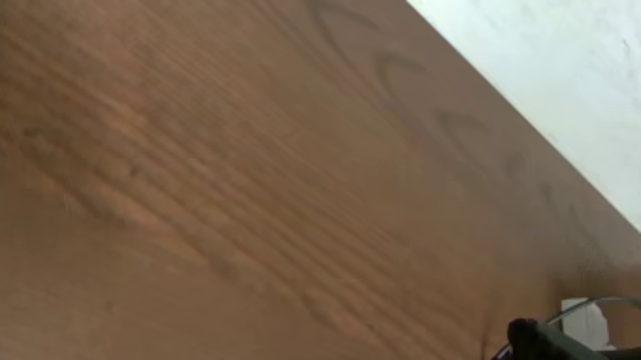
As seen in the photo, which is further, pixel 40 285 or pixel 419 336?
pixel 419 336

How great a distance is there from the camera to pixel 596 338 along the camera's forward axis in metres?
0.723

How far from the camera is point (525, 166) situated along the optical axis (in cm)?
76.1

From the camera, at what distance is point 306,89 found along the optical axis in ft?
1.562

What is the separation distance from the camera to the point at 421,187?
0.572m

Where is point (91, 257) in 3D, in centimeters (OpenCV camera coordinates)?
(-11.9, 4.0, 30.9)

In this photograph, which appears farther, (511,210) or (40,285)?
(511,210)

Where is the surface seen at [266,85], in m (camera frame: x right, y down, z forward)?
(-0.040, -0.069, 0.442)

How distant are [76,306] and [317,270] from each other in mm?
184

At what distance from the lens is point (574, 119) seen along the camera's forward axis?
793 millimetres

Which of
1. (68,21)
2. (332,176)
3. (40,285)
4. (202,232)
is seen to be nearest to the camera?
(40,285)

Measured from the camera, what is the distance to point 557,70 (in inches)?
28.07

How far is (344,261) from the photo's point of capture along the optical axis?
46.4 centimetres

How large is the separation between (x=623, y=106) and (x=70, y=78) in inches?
25.99

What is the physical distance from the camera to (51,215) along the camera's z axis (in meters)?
0.297

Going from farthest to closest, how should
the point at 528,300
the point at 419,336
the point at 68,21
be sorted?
the point at 528,300
the point at 419,336
the point at 68,21

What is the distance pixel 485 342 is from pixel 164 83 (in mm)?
391

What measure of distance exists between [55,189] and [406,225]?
317 millimetres

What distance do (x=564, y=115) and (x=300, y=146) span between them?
0.460 metres

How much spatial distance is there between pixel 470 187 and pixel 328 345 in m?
0.278

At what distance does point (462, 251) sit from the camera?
0.602 meters

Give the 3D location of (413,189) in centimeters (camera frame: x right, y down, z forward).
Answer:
(8.1, 0.7, 56.0)
